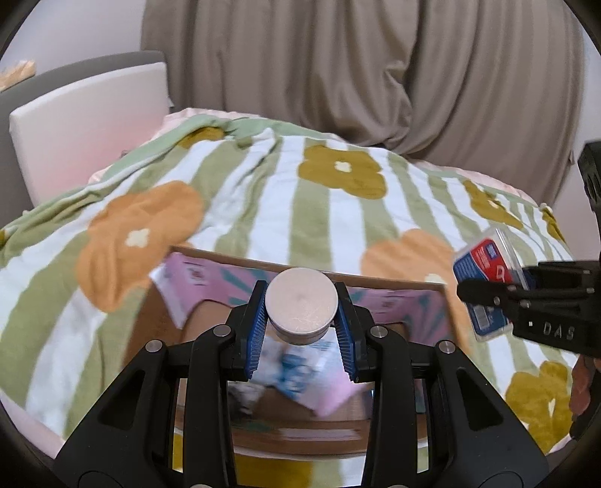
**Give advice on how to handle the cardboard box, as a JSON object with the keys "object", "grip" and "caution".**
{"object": "cardboard box", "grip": "support it from both sides", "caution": "keep it level so the contents do not spill"}

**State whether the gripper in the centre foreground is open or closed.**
The gripper is closed around a round, pale-topped object.

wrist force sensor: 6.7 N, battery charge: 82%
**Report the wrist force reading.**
The wrist force sensor reads 6.7 N.

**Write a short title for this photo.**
Robot at work over a bed

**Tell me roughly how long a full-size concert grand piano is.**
A full-size concert grand piano is about 2.7 metres long.

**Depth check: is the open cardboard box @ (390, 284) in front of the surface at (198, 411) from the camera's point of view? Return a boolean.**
False

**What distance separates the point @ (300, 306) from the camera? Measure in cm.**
~9.8 centimeters.

